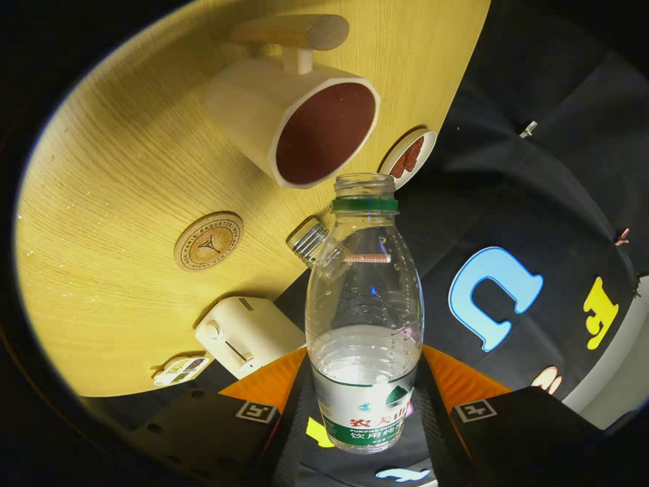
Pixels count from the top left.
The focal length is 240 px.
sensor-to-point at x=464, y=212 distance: 655 millimetres
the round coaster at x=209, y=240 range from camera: 263 millimetres
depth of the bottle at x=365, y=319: 97 millimetres
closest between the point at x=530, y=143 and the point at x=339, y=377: The point at x=339, y=377
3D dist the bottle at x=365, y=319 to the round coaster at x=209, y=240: 231 millimetres
